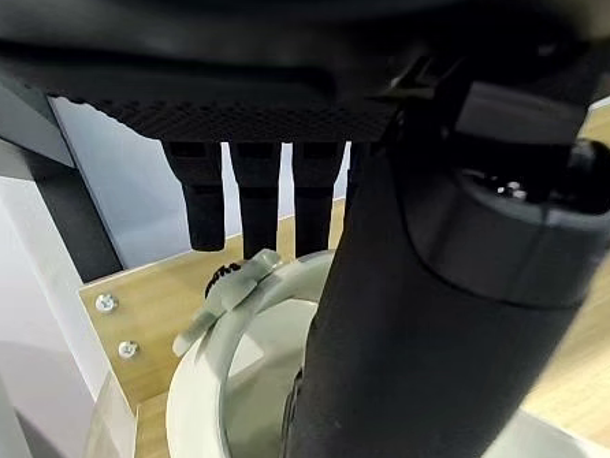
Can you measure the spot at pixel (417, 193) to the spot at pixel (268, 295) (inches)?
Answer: 2.9 in
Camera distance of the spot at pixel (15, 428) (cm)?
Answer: 41.2 cm
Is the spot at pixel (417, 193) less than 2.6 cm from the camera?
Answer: no
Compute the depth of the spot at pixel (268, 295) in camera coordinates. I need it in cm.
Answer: 12.5 cm
